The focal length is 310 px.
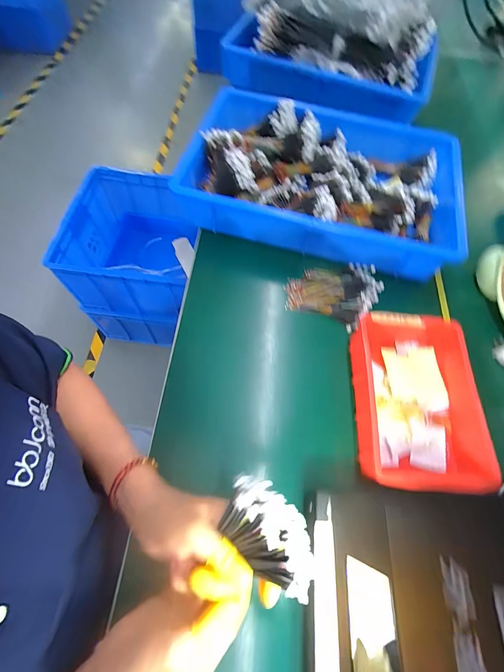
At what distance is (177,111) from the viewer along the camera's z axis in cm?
216.2

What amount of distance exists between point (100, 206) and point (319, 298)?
0.914 meters

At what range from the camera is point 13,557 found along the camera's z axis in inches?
8.31

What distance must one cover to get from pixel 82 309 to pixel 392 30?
1.068 meters

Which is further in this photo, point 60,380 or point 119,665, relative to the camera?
point 60,380

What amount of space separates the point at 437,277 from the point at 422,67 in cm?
51.6

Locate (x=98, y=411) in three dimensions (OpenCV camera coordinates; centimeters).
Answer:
(-16.5, 8.0, 33.5)

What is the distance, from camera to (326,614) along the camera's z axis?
0.872 feet

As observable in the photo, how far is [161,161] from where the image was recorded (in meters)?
2.079

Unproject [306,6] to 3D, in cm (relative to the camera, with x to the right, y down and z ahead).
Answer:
(11.7, -70.4, 66.7)

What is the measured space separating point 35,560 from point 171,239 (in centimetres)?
111.5

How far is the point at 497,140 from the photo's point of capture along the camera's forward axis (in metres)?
1.067

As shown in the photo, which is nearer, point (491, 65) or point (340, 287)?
point (340, 287)

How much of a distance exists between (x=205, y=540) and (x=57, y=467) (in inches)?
5.12

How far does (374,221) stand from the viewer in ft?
1.744

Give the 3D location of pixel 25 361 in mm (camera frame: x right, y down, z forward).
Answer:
(-210, 24, 290)

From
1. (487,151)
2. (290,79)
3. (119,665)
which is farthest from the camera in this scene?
(487,151)

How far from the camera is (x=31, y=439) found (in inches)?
9.34

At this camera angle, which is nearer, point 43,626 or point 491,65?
point 43,626

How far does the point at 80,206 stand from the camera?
97.6 cm

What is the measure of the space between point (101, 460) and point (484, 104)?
4.487 ft

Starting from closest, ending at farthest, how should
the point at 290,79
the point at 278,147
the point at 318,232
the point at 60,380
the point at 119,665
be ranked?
the point at 119,665 < the point at 60,380 < the point at 318,232 < the point at 278,147 < the point at 290,79

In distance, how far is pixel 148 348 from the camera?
4.081 ft
